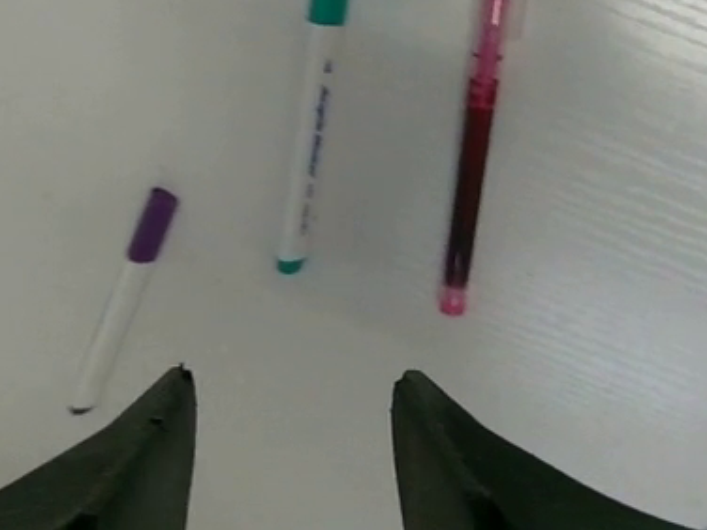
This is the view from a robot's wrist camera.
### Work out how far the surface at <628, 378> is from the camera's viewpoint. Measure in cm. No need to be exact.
It's 27 centimeters away.

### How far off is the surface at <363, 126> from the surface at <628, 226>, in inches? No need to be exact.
Approximately 4 inches.

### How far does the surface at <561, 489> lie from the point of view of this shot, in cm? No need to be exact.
I'd estimate 9 centimeters.

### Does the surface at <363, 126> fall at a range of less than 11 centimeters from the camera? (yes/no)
no

